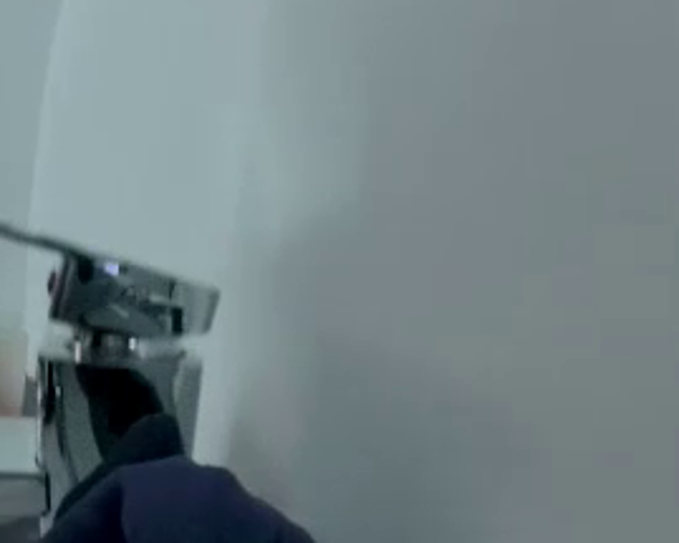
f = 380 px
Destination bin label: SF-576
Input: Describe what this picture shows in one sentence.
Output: A blurry close-up shows a shiny metal fixture that looks like a lever faucet on the left, with a dark navy shape in front of it and a plain pale grey background.
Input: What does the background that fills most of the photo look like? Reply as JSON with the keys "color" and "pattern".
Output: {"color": "pale grey", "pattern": "plain"}
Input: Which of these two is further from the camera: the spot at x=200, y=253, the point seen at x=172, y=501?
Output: the spot at x=200, y=253
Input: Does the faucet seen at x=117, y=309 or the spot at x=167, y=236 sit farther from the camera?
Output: the spot at x=167, y=236
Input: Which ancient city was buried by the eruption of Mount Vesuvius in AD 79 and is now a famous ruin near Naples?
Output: Pompeii
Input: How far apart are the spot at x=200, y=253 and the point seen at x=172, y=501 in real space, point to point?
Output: 132 millimeters
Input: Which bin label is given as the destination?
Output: SF-576
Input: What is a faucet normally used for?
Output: It is used to turn a flow of water on and off.
